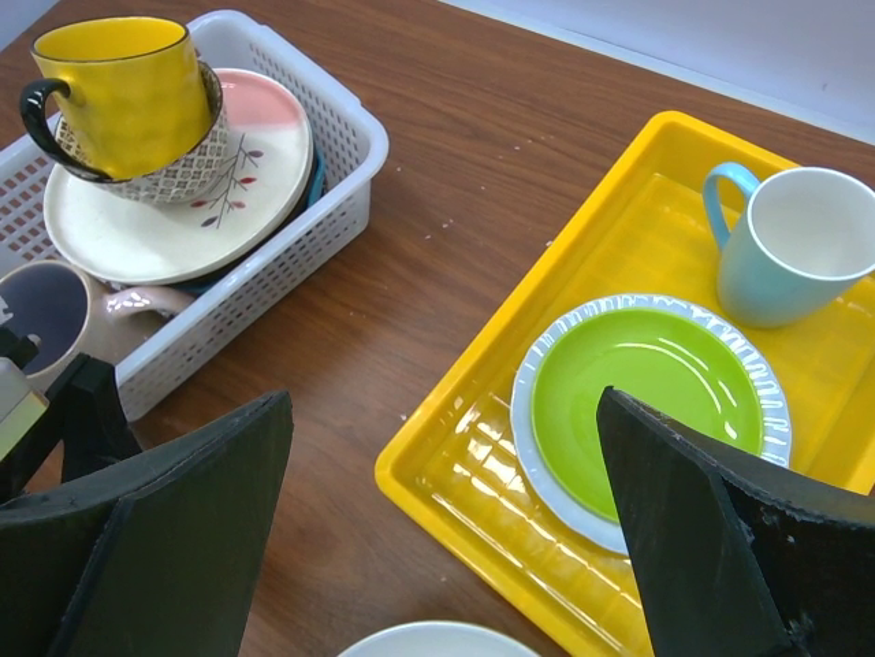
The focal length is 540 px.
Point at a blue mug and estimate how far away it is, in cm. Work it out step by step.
Position in the image: (800, 245)
Edge pixels: (788, 170), (788, 322)
Span in pixels = 322 - 170 = 152 px
Physical span: about 10.3 cm
Distance = focal length * physical span / span in pixels = 540 * 10.3 / 152 = 36.6 cm
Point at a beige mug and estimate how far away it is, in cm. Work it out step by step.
Position in the image: (52, 304)
Edge pixels: (81, 271), (116, 363)
Span in pixels = sqrt((116 - 81)^2 + (363 - 271)^2) = 98 px
Physical span: about 6.6 cm
Distance = focal length * physical span / span in pixels = 540 * 6.6 / 98 = 36.4 cm
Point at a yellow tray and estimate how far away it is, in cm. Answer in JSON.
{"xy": [639, 236], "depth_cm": 45.5}
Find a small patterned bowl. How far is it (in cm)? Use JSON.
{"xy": [178, 184], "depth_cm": 35.7}
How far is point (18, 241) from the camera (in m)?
0.483
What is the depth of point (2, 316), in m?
0.361
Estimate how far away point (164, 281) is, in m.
0.374
